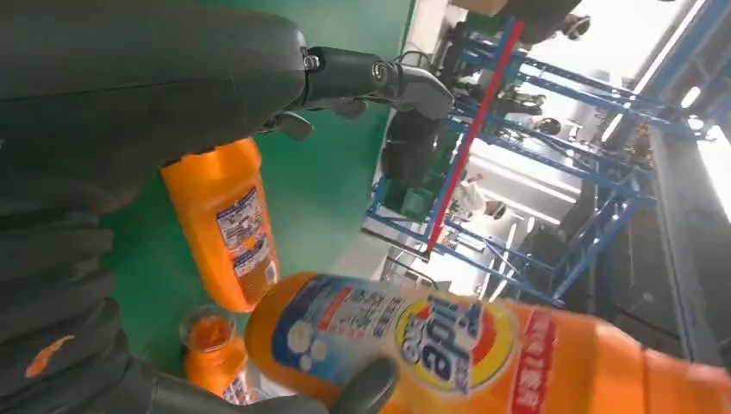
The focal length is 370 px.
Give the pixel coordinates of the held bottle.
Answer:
(483, 346)

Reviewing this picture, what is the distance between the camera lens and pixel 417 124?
94.8 centimetres
